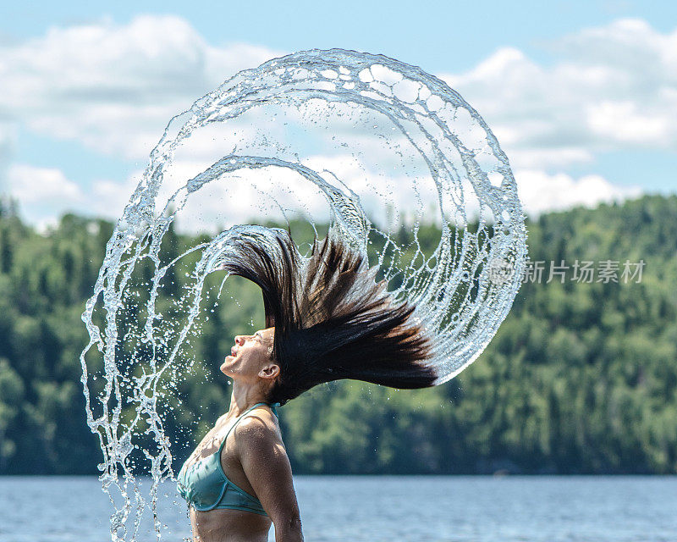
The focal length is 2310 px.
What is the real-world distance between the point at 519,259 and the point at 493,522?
59.5 metres

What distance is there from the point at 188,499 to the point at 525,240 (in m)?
2.81

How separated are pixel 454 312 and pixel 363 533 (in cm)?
4845

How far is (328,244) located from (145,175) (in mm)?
1522

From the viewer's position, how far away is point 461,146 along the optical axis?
34.3 feet

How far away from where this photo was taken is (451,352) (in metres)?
9.30

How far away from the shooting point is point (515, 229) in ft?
33.5

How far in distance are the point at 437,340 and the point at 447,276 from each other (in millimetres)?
1687

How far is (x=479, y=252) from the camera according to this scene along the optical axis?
10.6 meters

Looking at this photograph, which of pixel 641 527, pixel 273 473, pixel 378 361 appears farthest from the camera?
pixel 641 527

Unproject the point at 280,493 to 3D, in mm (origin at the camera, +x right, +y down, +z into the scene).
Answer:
(-187, 715, 7437)

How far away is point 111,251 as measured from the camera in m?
10.1

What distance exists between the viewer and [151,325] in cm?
1085

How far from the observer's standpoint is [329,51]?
10227 millimetres

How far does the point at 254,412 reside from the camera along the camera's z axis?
7.78 metres

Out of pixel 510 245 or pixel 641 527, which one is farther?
pixel 641 527

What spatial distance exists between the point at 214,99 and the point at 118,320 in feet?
229

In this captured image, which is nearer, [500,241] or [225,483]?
[225,483]

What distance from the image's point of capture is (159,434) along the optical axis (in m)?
10.6

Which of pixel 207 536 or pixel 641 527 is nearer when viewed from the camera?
pixel 207 536

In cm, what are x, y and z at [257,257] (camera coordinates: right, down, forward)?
(-32, -5, 903)

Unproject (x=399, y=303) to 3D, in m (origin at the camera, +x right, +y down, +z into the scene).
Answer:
(0.24, 0.13, 9.01)

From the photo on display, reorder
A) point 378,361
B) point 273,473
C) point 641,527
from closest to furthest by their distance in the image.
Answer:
point 273,473
point 378,361
point 641,527
